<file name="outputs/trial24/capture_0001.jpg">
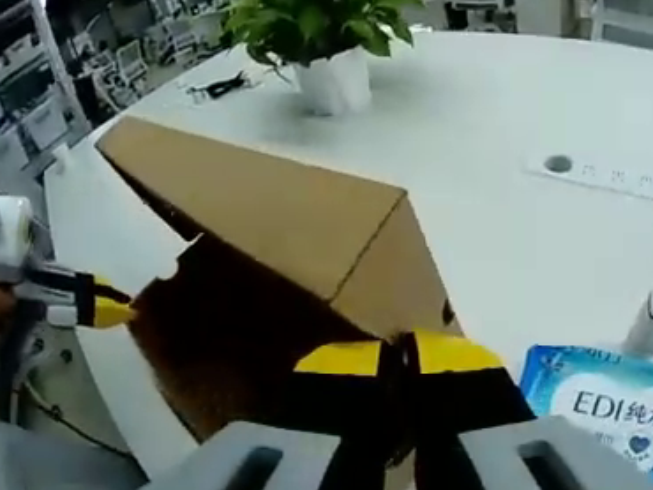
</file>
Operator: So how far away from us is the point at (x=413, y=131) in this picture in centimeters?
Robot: 59.2
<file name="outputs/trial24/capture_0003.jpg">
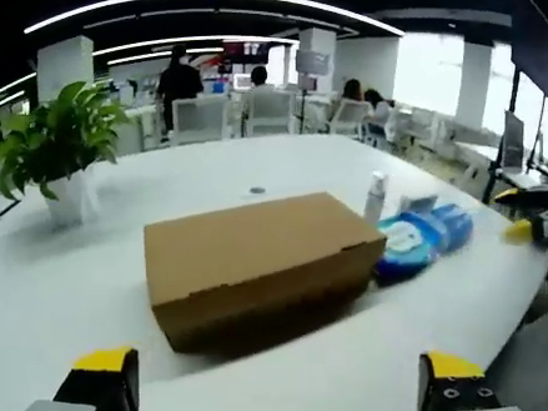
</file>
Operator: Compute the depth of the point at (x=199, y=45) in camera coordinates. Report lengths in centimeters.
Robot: 534.1
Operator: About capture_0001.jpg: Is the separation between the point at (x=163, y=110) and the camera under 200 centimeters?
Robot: yep
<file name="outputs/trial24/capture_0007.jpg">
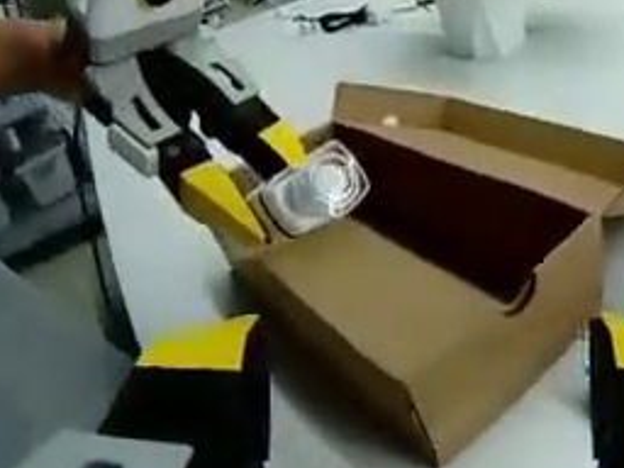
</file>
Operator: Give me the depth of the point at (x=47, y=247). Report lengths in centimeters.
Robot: 236.5
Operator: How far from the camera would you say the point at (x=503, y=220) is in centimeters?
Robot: 34.3
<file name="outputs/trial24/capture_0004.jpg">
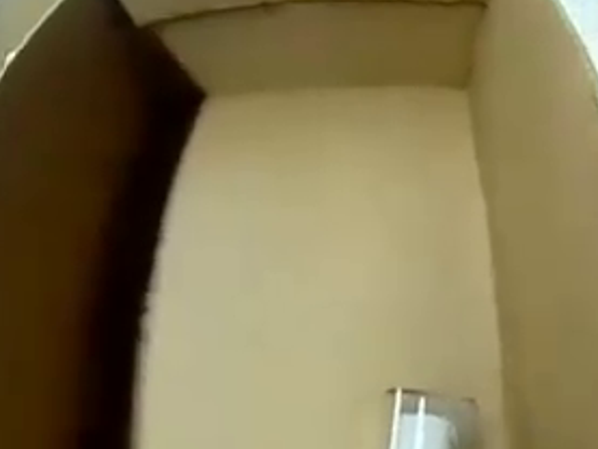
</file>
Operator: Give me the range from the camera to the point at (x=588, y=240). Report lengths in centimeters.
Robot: 8.5
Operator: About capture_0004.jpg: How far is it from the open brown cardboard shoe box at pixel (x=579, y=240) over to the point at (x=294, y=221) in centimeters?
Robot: 10.6
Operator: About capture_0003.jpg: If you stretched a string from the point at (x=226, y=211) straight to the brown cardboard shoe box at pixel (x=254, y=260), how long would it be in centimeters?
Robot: 11.6
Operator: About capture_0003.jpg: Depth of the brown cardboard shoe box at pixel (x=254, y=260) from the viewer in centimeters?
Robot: 28.6
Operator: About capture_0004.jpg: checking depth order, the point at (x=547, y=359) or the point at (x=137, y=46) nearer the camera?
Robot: point at (x=547, y=359)
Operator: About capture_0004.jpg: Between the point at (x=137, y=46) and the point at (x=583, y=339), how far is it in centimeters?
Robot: 20.2
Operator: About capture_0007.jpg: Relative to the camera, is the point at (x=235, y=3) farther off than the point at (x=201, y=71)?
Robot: yep
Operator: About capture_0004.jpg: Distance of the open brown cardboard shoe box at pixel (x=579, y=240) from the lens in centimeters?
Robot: 8.9
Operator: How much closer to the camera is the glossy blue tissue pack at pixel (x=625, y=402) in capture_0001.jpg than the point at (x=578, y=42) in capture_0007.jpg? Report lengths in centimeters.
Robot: 53.5
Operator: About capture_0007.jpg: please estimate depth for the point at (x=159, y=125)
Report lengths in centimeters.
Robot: 25.7
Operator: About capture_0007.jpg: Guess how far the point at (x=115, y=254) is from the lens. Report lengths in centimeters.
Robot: 59.4
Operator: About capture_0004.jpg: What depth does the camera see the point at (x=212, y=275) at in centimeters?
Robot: 16.7
